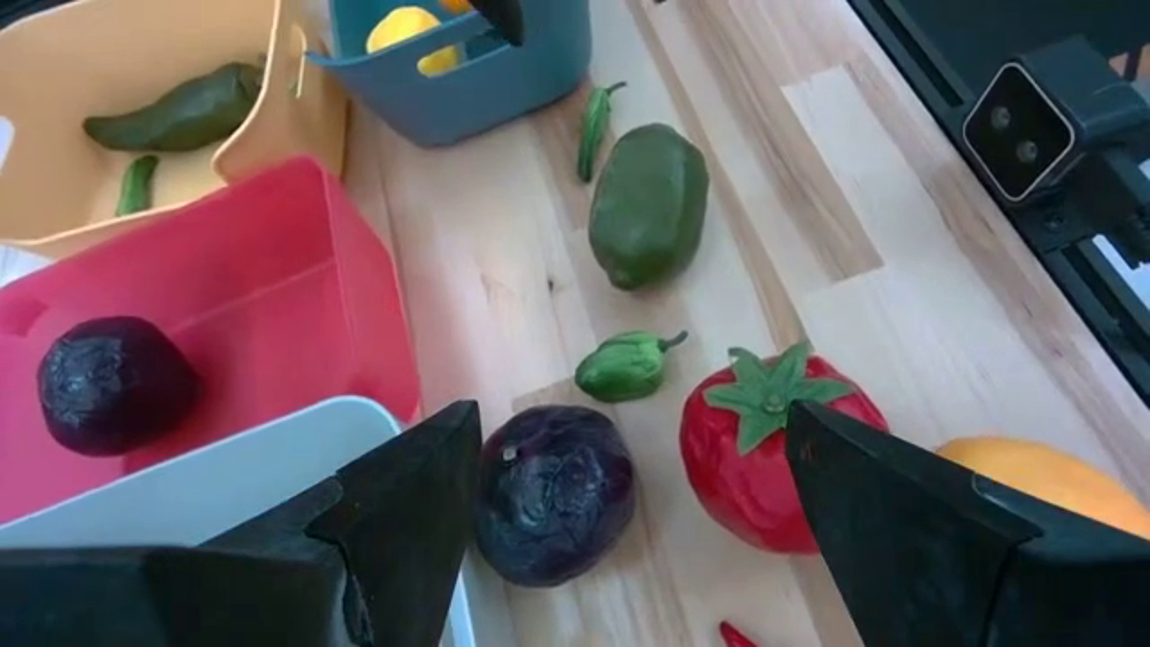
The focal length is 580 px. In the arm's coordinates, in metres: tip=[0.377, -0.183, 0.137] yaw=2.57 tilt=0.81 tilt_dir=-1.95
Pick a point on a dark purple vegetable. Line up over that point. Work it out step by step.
Dark purple vegetable: pixel (557, 473)
Going straight down, the gripper lands at: (678, 523)
Offset right in the image ≈ -0.035 m
Offset up in the image ≈ 0.011 m
Image right, in the arm's axes = (cos(yaw), sin(yaw)) = (cos(2.57), sin(2.57)) = (-0.841, 0.541)
Image up, in the arm's axes = (-sin(yaw), cos(yaw)) = (-0.541, -0.841)
Move = offset right × image right + offset up × image up = -0.035 × (-0.841, 0.541) + 0.011 × (-0.541, -0.841) = (0.023, -0.028) m
Goal = tip + move = (0.377, -0.183) + (0.023, -0.028) = (0.400, -0.211) m
Length of the move = √(0.023² + (-0.028)²) = 0.036 m
Lined up to begin with (within 0.02 m)? 0.036 ≥ 0.02, so no
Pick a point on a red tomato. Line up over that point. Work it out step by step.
Red tomato: pixel (744, 484)
Going straight down, the gripper lands at: (678, 523)
Offset right in the image ≈ 0.025 m
Offset up in the image ≈ 0.004 m
Image right, in the arm's axes = (cos(yaw), sin(yaw)) = (cos(2.57), sin(2.57)) = (-0.841, 0.541)
Image up, in the arm's axes = (-sin(yaw), cos(yaw)) = (-0.541, -0.841)
Move = offset right × image right + offset up × image up = 0.025 × (-0.841, 0.541) + 0.004 × (-0.541, -0.841) = (-0.023, 0.010) m
Goal = tip + move = (0.377, -0.183) + (-0.023, 0.010) = (0.354, -0.173) m
Length of the move = √((-0.023)² + 0.010²) = 0.025 m
Lined up to begin with (within 0.02 m)? 0.025 ≥ 0.02, so no
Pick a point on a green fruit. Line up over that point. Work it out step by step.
Green fruit: pixel (649, 205)
Going straight down, the gripper lands at: (678, 523)
Offset right in the image ≈ 0.000 m
Offset up in the image ≈ 0.120 m
Image right, in the arm's axes = (cos(yaw), sin(yaw)) = (cos(2.57), sin(2.57)) = (-0.841, 0.541)
Image up, in the arm's axes = (-sin(yaw), cos(yaw)) = (-0.541, -0.841)
Move = offset right × image right + offset up × image up = 0.000 × (-0.841, 0.541) + 0.120 × (-0.541, -0.841) = (-0.065, -0.101) m
Goal = tip + move = (0.377, -0.183) + (-0.065, -0.101) = (0.312, -0.284) m
Length of the move = √((-0.065)² + (-0.101)²) = 0.120 m
Lined up to begin with (within 0.02 m)? 0.120 ≥ 0.02, so no
